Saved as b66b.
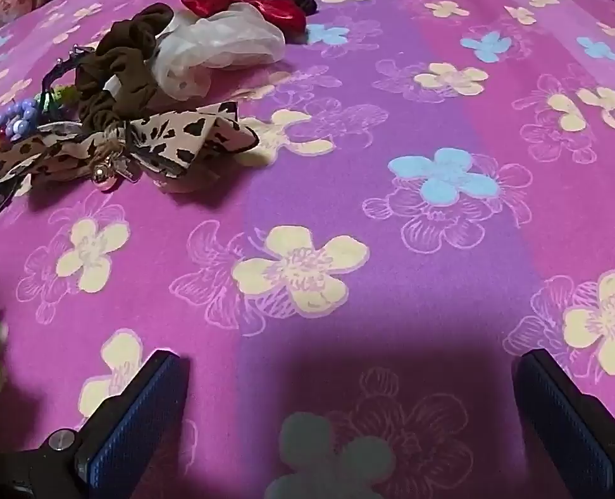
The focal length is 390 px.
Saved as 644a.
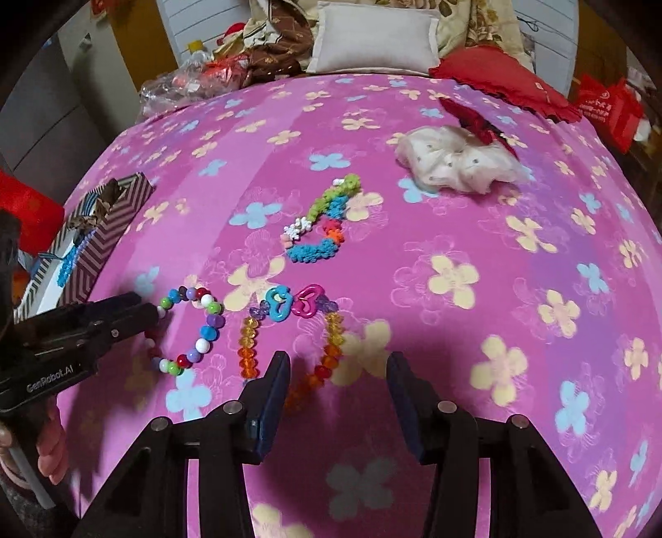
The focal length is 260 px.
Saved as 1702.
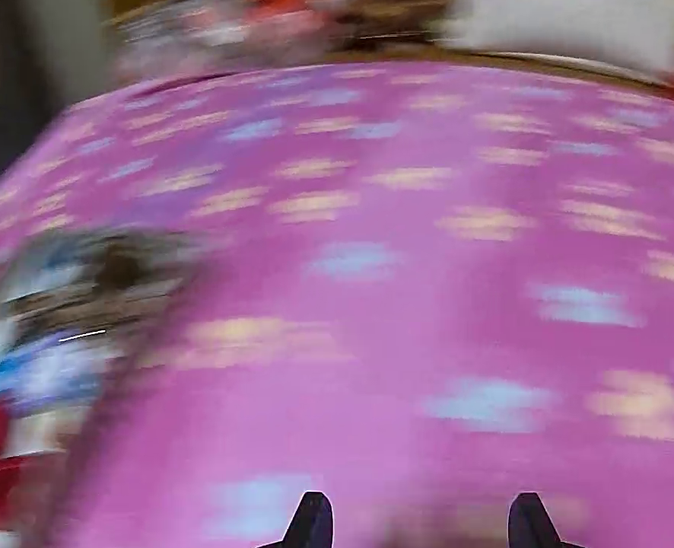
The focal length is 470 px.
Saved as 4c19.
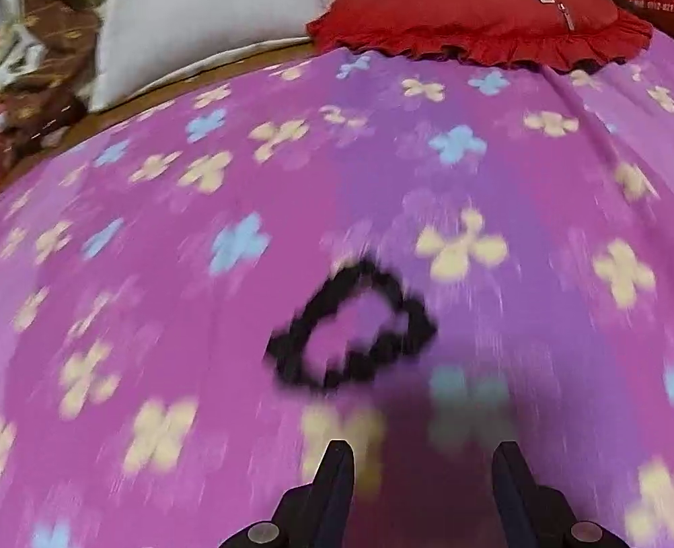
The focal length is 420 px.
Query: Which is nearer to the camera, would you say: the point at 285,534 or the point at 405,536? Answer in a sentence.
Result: Measured from the camera, the closer of the point at 285,534 and the point at 405,536 is the point at 285,534.
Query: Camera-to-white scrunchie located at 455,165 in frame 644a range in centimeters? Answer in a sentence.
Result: In camera coordinates, the white scrunchie located at 455,165 in frame 644a has a depth of 17.3cm.
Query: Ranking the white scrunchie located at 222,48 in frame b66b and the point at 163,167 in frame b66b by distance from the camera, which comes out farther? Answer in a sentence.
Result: Between the point at 163,167 in frame b66b and the white scrunchie located at 222,48 in frame b66b, the one that lies farther from the camera is the white scrunchie located at 222,48 in frame b66b.
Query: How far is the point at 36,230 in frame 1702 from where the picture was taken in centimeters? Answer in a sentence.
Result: The depth at the point at 36,230 in frame 1702 is 46.5cm.
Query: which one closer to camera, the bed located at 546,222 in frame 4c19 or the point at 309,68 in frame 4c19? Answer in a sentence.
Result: Comparing the bed located at 546,222 in frame 4c19 with the point at 309,68 in frame 4c19, the nearer to the camera is the bed located at 546,222 in frame 4c19.
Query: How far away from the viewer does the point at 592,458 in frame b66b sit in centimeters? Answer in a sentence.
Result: From where the picture was taken, the point at 592,458 in frame b66b is about 5.7cm away.
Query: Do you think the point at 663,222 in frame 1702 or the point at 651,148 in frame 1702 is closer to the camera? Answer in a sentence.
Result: The point at 663,222 in frame 1702 and the point at 651,148 in frame 1702 differ in depth, and the closer of them is the point at 663,222 in frame 1702.
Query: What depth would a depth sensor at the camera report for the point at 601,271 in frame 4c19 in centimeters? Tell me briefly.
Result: The depth of the point at 601,271 in frame 4c19 is 18.3cm.
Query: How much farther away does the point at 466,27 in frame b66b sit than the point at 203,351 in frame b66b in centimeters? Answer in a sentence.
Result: Seen from the camera, the point at 466,27 in frame b66b lies further off than the point at 203,351 in frame b66b by about 11.6cm.
